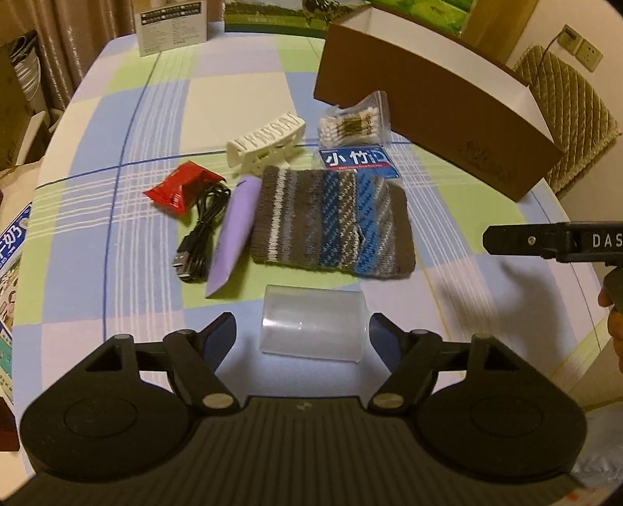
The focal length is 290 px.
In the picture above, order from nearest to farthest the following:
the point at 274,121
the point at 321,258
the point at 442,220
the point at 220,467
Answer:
the point at 220,467 → the point at 321,258 → the point at 274,121 → the point at 442,220

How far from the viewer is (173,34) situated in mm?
379

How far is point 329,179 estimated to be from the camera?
24.5 cm

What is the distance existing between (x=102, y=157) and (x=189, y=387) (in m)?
0.33

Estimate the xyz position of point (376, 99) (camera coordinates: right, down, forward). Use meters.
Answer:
(0.088, -0.183, 0.316)

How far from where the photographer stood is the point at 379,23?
418 millimetres

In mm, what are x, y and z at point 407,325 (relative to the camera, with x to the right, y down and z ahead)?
(89, 66, 236)

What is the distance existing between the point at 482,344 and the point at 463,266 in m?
0.23

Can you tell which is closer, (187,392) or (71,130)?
(187,392)

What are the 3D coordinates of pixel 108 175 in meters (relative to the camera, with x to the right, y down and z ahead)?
(-0.219, -0.081, 0.262)

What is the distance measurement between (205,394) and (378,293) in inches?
8.08

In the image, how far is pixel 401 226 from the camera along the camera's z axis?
0.25m

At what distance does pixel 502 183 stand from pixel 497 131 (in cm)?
8.7

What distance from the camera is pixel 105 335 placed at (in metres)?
0.19

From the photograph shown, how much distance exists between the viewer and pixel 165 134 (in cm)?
30.1

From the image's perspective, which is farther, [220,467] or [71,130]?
[71,130]

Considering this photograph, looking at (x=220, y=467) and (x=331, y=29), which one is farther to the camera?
(x=331, y=29)

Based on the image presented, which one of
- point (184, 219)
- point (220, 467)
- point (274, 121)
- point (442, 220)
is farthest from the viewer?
point (442, 220)

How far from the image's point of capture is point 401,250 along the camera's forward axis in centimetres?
24.2

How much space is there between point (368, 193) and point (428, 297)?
0.11 metres

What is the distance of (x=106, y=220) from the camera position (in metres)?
0.24

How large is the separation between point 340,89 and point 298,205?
209 mm

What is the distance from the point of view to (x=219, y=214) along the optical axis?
26.0cm
